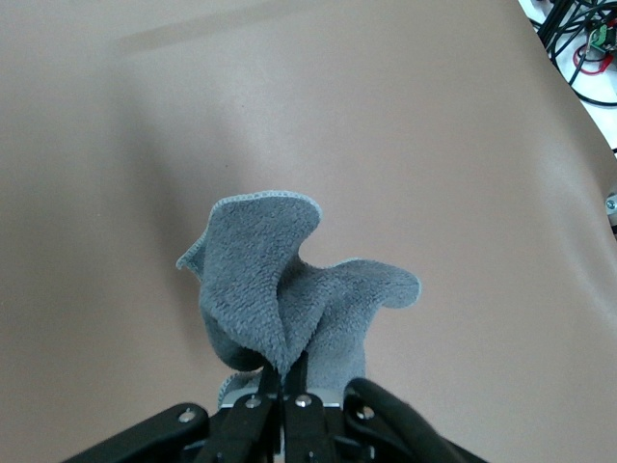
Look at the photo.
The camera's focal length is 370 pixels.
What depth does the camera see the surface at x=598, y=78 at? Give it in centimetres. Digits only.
52.2

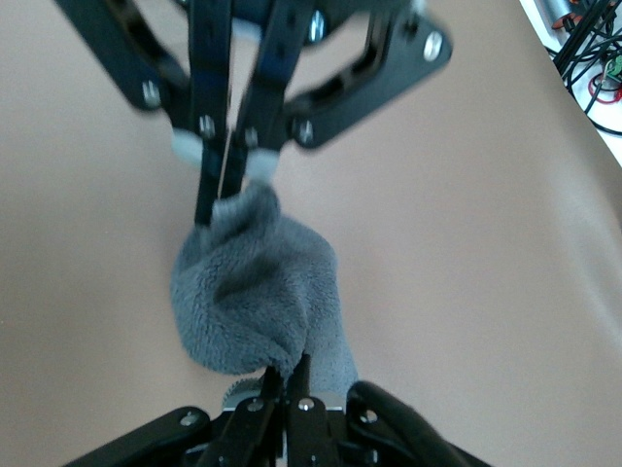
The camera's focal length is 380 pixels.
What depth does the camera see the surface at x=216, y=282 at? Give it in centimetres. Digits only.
15.9

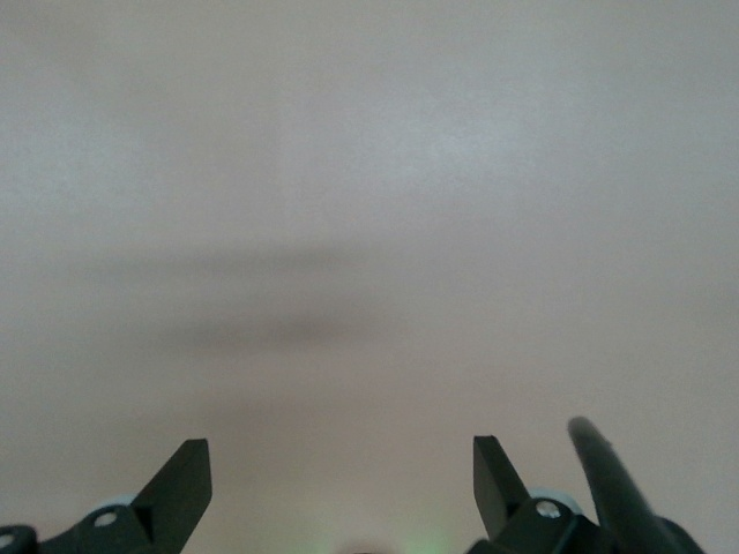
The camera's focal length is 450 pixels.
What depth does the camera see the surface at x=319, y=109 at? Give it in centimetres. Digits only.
57.1

